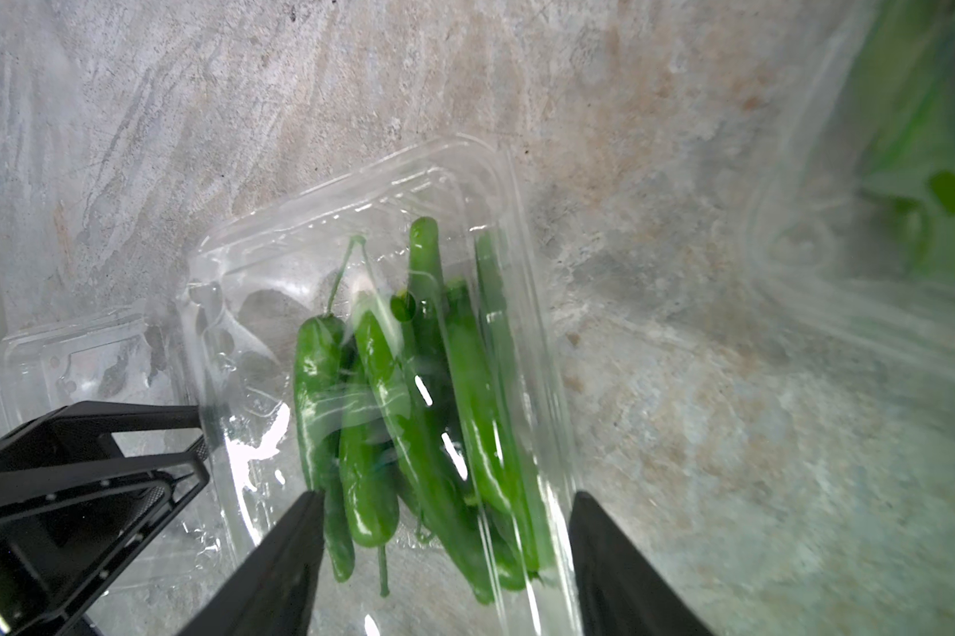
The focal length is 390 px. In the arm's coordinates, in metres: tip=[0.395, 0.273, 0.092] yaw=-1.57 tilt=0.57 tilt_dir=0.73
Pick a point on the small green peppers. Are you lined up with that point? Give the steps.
Small green peppers: pixel (421, 402)
Going straight down, the gripper lands at: (507, 444)
Gap right in the image ~ -0.032 m
Gap up in the image ~ 0.011 m
Image right, in the arm's axes = (cos(yaw), sin(yaw)) = (cos(-1.57), sin(-1.57)) = (0.001, -1.000)
Image up, in the arm's axes = (-sin(yaw), cos(yaw)) = (1.000, 0.001)
Move = gap right * image right + gap up * image up = -0.032 * (0.001, -1.000) + 0.011 * (1.000, 0.001) = (0.011, 0.032) m
Target = tip + move = (0.395, 0.273) + (0.011, 0.032) = (0.406, 0.305) m
Distance to move = sqrt(0.011**2 + 0.032**2) = 0.034 m
Lined up (within 0.02 m)? 0.034 >= 0.02, so no
